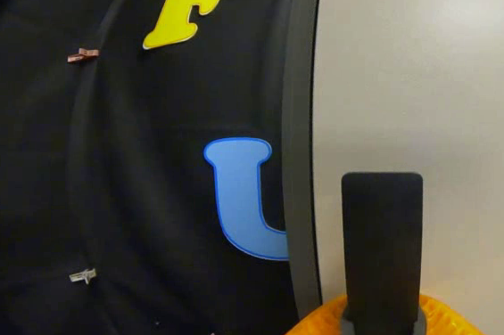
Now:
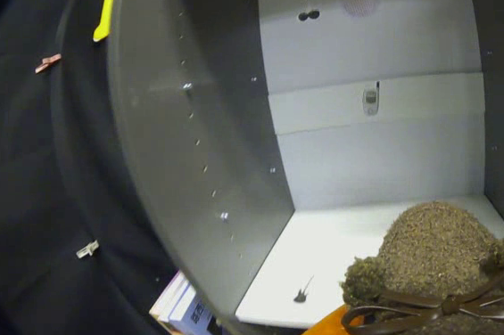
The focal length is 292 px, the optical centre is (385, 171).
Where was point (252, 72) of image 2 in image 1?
hidden
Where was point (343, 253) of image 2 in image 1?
hidden
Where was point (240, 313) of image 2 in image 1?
out of view
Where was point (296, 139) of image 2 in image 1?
hidden
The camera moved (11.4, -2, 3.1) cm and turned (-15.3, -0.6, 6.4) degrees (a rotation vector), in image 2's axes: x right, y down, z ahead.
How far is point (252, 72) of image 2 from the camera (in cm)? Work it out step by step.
In image 1: hidden, so can't triangulate
Depth by eye ≈ 37.9 cm
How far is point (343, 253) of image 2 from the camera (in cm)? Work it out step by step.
In image 1: hidden, so can't triangulate
Depth by eye ≈ 37.5 cm
